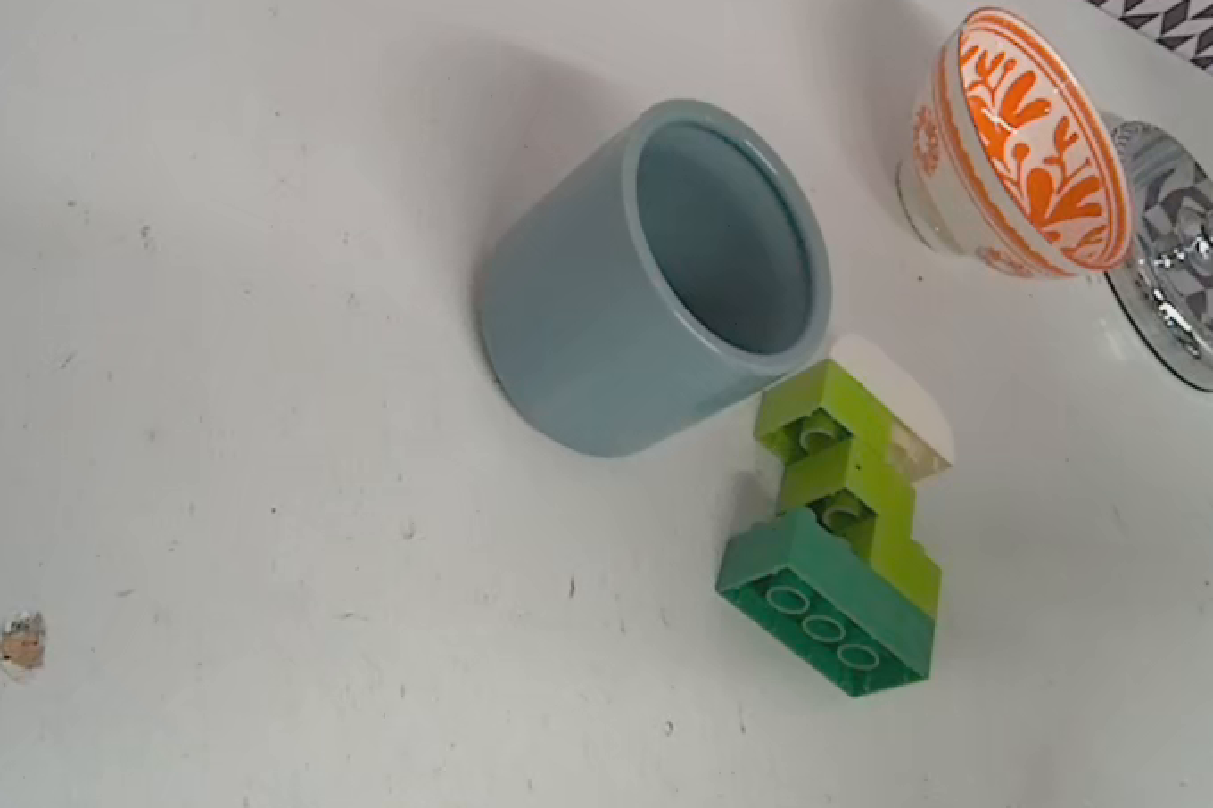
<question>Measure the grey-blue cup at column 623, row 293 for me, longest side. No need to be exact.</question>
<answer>4 inches</answer>
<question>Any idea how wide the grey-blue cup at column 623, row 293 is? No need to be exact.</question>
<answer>3 inches</answer>
